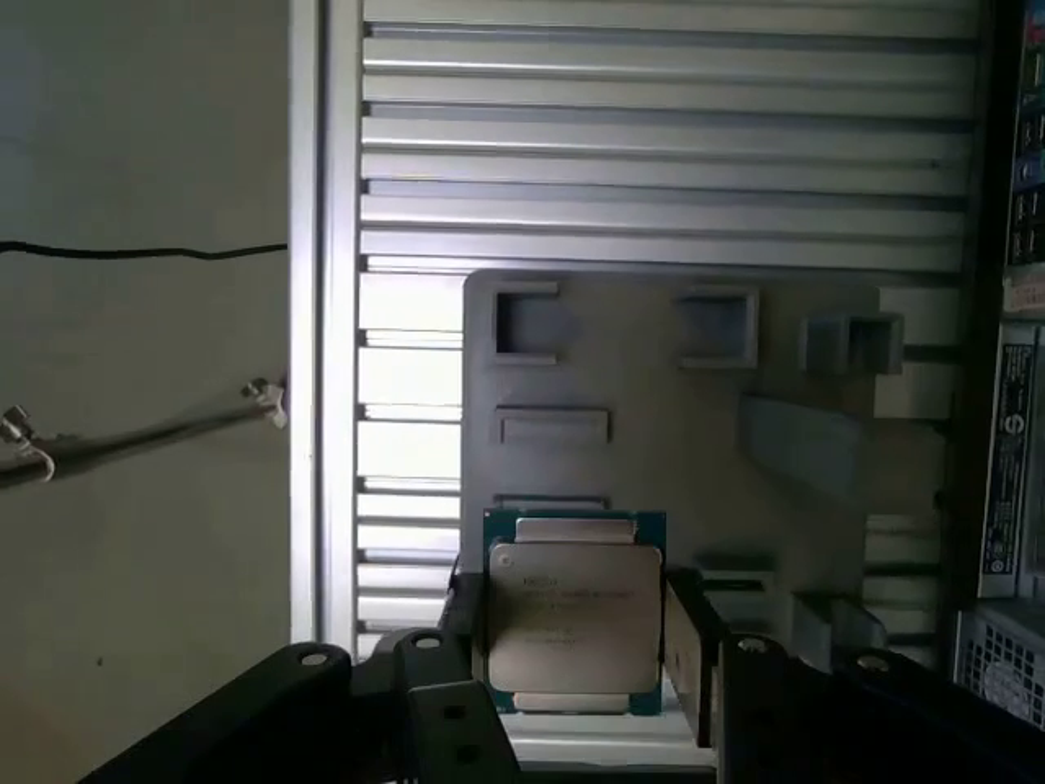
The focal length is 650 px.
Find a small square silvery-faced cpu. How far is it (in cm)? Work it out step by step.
Position in the image: (575, 596)
Edge pixels: (571, 712), (574, 512)
Size in pixels = √((574 − 571)² + (712 − 512)²) = 200 px
Actual size ≈ 4.9 cm
Depth = focal length × actual size ÷ size in pixels = 650 × 4.9 ÷ 200 = 15.9 cm
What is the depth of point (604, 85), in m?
0.333
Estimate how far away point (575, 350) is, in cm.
33.7
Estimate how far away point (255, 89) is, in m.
1.147
